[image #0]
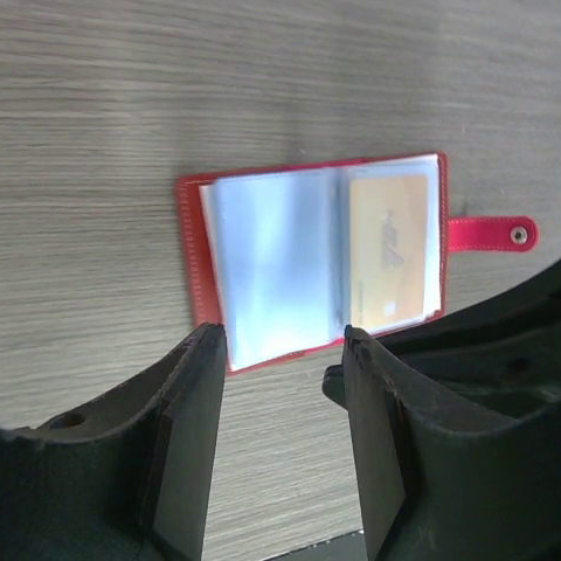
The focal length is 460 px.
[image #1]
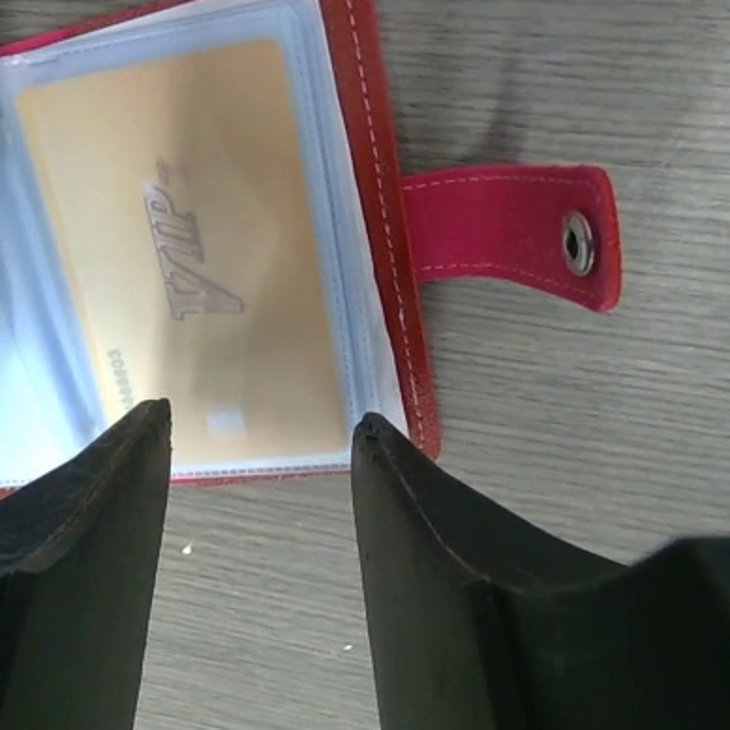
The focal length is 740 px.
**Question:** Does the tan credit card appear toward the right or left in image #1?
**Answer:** left

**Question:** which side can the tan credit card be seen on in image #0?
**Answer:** right

